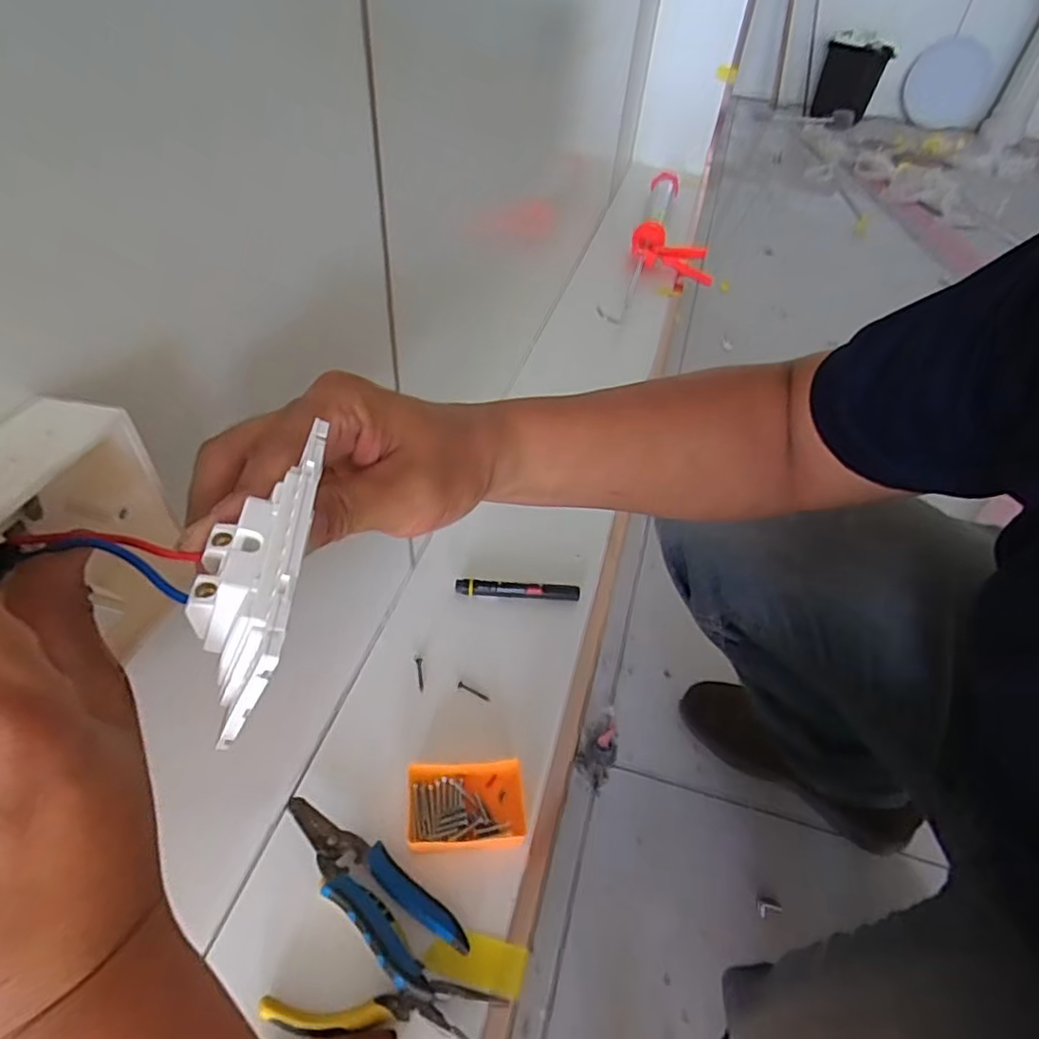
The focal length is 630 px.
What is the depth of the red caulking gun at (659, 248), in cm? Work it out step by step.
Opposite edges: (598, 314), (708, 271)
Real span parallel to the image plane ~ 21.4 cm
Span in pixels = sqrt((708 - 598)**2 + (314 - 271)**2) = 118 px
Distance from the camera = focal length * real span / span in pixels = 630 * 21.4 / 118 = 114.3 cm
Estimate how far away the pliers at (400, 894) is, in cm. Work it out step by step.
Opposite edges: (290, 798), (430, 989)
Real span parallel to the image plane ~ 17.4 cm
Span in pixels = sqrt((430 - 290)**2 + (989 - 798)**2) = 237 px
Distance from the camera = focal length * real span / span in pixels = 630 * 17.4 / 237 = 46.3 cm
